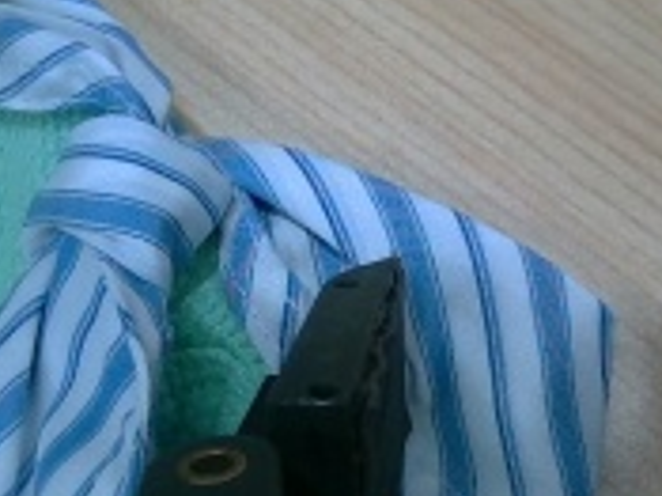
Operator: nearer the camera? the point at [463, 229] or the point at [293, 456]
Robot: The point at [293, 456]
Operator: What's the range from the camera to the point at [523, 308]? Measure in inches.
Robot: About 3.7 inches
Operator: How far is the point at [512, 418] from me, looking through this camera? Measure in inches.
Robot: About 3.6 inches
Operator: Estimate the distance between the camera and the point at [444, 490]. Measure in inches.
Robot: About 3.6 inches
